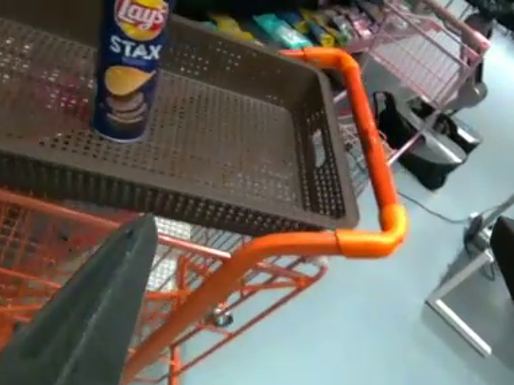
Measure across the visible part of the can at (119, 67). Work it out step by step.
True span: about 6.3 cm
Edges: (96, 65), (157, 71)
Apparent span = sqrt((157 - 96)^2 + (71 - 65)^2) = 61 px
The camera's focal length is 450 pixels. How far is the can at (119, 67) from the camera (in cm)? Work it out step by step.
Depth = focal length * true span / apparent span = 450 * 6.3 / 61 = 46.5 cm
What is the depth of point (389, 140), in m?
2.35
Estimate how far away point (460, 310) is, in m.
1.92
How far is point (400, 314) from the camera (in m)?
1.75
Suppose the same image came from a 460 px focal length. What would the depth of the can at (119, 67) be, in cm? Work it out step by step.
Depth = focal length * true span / apparent span = 460 * 6.3 / 61 = 47.5 cm
